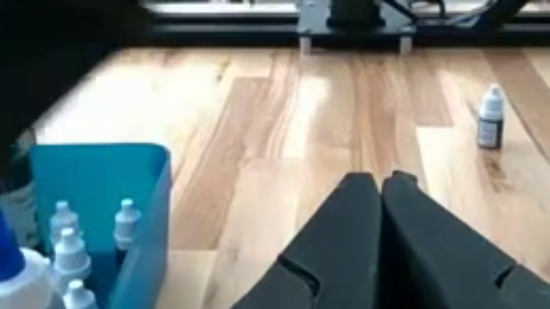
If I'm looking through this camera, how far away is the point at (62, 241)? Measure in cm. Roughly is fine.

33 cm

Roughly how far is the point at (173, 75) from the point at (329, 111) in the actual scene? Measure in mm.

203 mm

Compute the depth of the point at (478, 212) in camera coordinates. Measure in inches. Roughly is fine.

18 in

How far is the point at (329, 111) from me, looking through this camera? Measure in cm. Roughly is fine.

63 cm

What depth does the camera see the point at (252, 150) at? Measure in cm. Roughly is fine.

57 cm

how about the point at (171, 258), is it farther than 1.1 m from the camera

no

